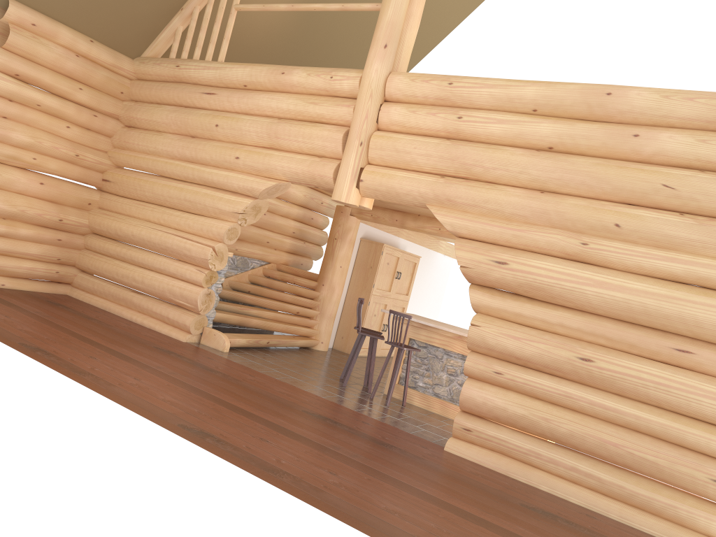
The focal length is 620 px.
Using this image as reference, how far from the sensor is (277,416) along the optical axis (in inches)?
266

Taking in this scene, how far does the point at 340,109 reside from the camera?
8.73 m

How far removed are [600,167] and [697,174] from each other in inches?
37.2

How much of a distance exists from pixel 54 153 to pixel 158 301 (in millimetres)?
3043

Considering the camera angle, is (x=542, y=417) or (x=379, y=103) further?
(x=379, y=103)

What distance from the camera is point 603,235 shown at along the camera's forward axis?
6753 millimetres

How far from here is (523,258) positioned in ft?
23.2

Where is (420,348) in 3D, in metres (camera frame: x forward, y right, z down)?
(9.46, 0.95, 1.22)

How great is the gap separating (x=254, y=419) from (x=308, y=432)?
574 mm

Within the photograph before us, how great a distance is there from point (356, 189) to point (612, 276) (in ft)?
11.4

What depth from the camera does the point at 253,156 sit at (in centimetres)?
936

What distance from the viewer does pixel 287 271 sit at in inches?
510

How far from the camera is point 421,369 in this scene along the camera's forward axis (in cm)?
944

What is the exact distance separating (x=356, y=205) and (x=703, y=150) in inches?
163

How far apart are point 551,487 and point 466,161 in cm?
385

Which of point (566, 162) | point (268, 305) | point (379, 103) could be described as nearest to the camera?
point (566, 162)

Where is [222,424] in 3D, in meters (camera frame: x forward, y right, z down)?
(5.97, -1.31, 1.50)

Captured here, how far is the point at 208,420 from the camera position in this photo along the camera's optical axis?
5.97 m

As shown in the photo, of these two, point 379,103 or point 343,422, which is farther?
point 379,103

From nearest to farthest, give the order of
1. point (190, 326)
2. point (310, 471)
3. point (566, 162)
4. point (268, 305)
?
point (310, 471)
point (566, 162)
point (190, 326)
point (268, 305)

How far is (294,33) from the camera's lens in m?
12.6

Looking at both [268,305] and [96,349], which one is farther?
[268,305]

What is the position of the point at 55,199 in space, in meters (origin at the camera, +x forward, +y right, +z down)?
(10.61, -5.17, -1.18)
